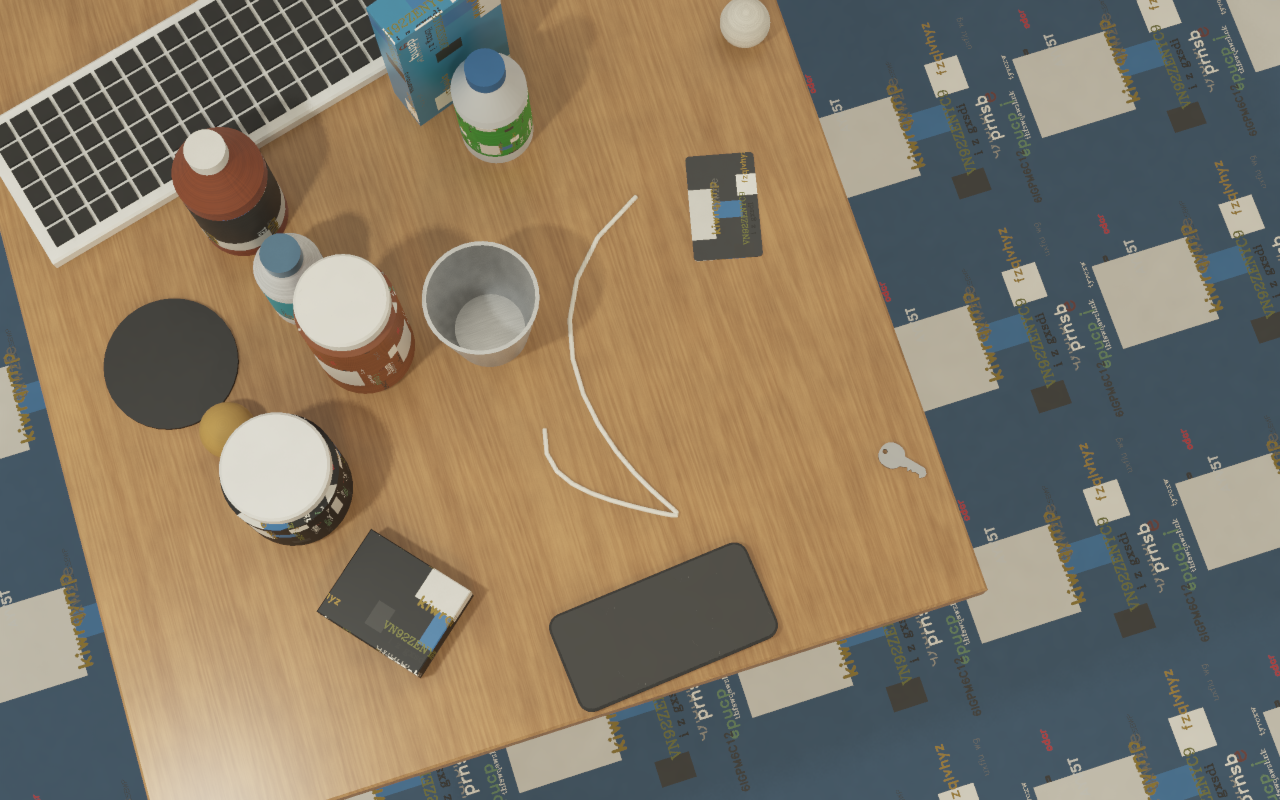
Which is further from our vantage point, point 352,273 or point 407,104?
point 407,104

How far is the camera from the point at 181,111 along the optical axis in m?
1.60

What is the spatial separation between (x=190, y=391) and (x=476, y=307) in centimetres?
22.8

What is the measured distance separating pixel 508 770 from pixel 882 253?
2.551ft

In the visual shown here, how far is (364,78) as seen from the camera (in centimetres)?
161.1

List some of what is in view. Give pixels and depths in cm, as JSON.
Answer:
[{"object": "phone", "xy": [663, 627], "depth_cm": 151.7}]

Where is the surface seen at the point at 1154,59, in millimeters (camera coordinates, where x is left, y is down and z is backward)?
(-651, -431, -2585)

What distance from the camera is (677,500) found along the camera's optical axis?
154.7 centimetres

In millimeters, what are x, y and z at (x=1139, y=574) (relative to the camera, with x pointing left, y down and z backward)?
(-597, 208, -2439)

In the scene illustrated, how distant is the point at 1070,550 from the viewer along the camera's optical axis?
2446 mm

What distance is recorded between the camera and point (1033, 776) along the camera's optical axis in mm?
2387

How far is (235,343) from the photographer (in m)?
1.57

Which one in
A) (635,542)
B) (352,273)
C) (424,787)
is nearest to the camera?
(352,273)

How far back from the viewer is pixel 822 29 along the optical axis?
8.522 ft

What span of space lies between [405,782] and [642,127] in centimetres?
105.8

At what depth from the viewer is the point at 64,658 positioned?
2.43 m

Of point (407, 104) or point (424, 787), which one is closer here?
point (407, 104)

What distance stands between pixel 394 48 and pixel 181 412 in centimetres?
32.8
